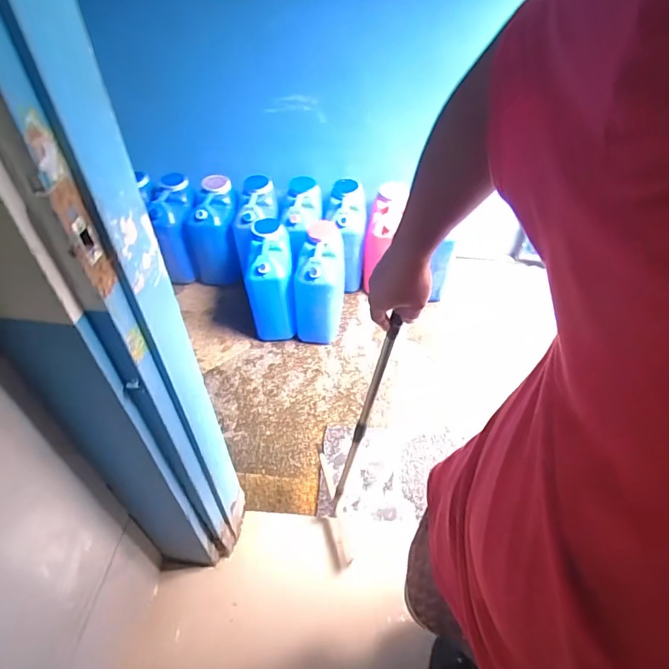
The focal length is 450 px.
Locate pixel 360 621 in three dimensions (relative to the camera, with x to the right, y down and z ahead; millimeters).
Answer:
(65, 718, 1130)

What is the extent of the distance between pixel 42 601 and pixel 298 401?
101.2cm

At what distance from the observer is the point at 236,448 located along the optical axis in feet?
5.277

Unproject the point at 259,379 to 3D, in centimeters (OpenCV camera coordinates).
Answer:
(-30.6, 18.3, 184.2)

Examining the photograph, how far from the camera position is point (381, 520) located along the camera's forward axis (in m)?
1.280

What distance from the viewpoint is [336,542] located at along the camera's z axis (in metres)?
1.221

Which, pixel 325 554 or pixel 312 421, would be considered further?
pixel 312 421

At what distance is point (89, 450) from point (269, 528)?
0.603 meters

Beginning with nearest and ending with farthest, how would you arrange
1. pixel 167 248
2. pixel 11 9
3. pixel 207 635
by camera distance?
1. pixel 11 9
2. pixel 207 635
3. pixel 167 248

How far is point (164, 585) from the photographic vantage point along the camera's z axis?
1107 millimetres

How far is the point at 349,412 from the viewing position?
172.9cm

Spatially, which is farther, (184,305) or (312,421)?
(184,305)

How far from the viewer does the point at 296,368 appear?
6.136 ft

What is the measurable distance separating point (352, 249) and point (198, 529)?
1271 millimetres

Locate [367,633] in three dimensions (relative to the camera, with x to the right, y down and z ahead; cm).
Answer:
(8.1, 74.1, 112.0)

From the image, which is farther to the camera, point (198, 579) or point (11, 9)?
point (198, 579)

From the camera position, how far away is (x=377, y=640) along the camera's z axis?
1.112 m

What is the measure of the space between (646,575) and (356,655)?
1117mm

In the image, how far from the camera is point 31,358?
65.8cm

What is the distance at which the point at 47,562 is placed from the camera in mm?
913

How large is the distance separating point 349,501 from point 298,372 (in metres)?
0.660

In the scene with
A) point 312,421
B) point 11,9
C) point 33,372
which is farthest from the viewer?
point 312,421

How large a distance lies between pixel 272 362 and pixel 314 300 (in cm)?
33.5
